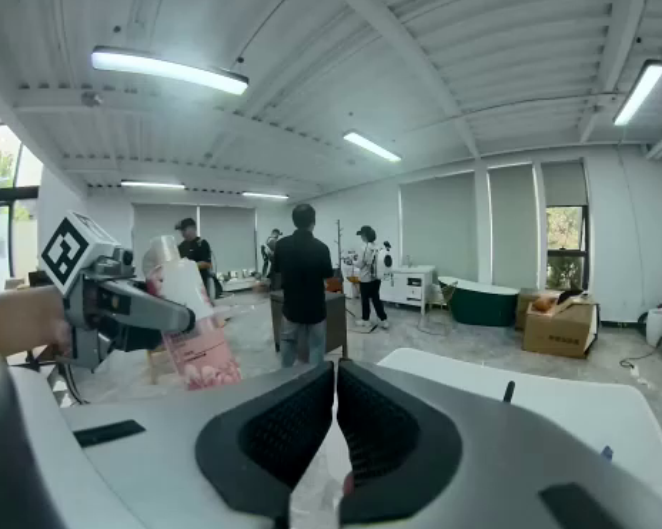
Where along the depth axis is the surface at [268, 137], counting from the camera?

2.52 m

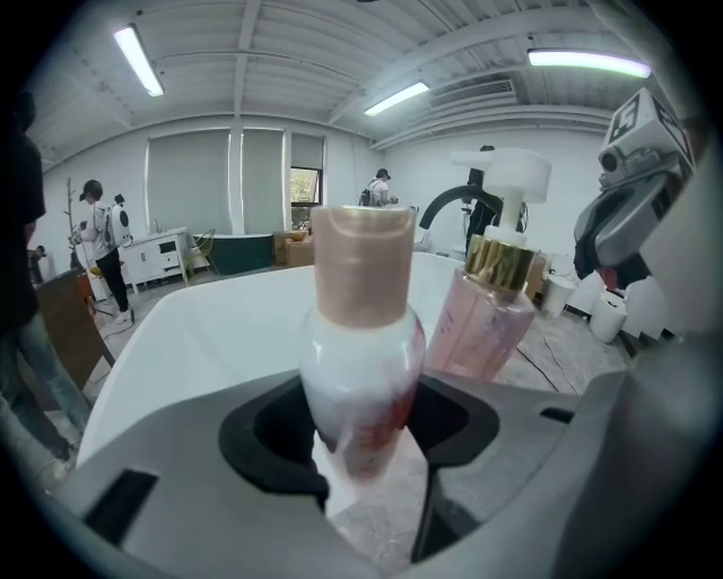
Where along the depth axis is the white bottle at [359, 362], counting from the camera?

0.07 m

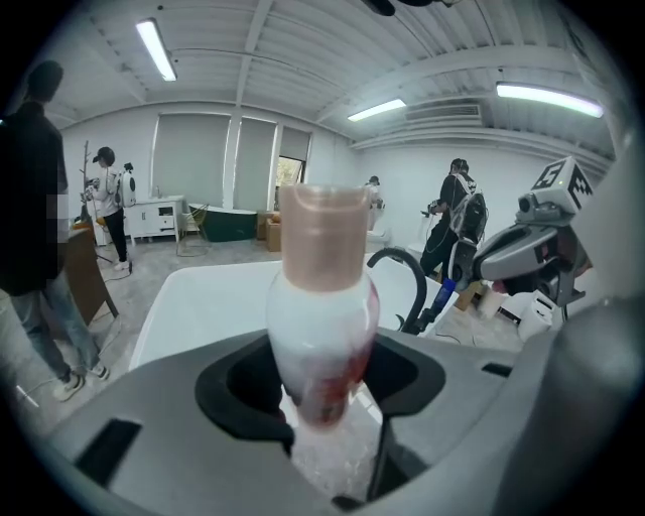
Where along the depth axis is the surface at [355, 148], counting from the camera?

3.78 m

